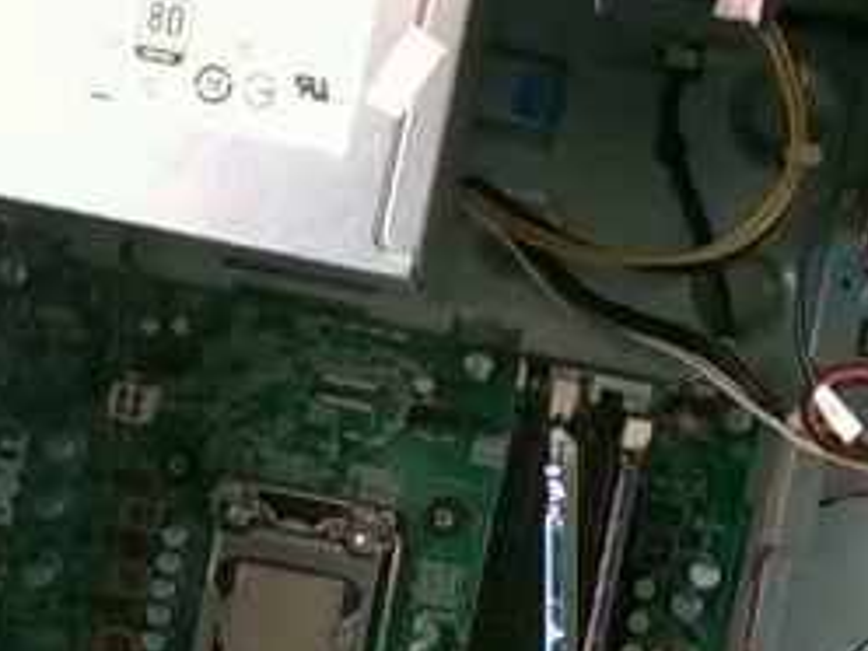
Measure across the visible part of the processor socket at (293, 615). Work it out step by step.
Physical span ≈ 4.7 cm
Edges: (203, 600), (372, 629)
Apparent span = √((372 - 203)² + (629 - 600)²) = 171 px
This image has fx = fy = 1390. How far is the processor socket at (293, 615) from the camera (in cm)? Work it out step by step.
Depth = focal length · physical span / apparent span = 1390 · 4.7 / 171 = 38.2 cm
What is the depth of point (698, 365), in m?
0.377
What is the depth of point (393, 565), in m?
0.381
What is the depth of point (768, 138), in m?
0.391
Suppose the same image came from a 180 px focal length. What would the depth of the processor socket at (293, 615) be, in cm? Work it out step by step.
Depth = focal length · physical span / apparent span = 180 · 4.7 / 171 = 4.9 cm
